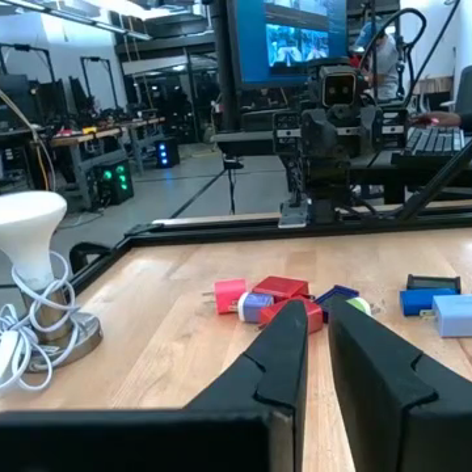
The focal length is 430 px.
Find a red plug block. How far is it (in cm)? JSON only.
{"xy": [285, 289], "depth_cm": 48.9}
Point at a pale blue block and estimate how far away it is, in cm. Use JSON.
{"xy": [468, 315], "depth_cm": 41.6}
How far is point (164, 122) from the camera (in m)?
5.315
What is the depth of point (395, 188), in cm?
95.6
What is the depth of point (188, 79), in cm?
516.2
